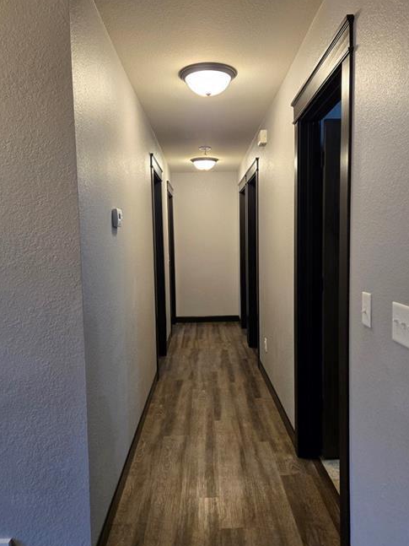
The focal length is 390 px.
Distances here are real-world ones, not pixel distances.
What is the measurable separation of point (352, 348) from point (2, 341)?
1.33 meters

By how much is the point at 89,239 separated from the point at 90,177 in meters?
0.26

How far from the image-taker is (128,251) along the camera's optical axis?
244 centimetres

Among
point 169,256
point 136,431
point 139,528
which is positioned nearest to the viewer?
point 139,528

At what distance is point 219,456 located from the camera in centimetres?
242

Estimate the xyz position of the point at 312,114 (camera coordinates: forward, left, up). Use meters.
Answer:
(2.06, -0.57, 0.84)

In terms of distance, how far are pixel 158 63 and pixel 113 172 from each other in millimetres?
798

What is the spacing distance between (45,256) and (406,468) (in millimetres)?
1360

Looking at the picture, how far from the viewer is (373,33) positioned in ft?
4.14

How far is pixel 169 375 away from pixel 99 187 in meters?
2.59

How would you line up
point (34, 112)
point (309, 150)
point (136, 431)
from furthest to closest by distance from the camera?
point (136, 431) → point (309, 150) → point (34, 112)

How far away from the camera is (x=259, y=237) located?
12.5 ft

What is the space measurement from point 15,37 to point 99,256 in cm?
85

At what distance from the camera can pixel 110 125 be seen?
2.01 meters

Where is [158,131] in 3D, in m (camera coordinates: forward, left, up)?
(3.81, 0.44, 1.38)

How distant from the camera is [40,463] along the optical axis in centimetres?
151

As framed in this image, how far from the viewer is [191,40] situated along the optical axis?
6.76 ft

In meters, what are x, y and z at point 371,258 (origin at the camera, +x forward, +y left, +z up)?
(1.30, -0.56, 0.05)

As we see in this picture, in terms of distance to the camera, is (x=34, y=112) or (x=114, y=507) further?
(x=114, y=507)

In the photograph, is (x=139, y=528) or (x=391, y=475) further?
(x=139, y=528)

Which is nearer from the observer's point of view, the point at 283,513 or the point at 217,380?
the point at 283,513

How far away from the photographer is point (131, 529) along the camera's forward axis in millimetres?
1819

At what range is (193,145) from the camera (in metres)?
4.40
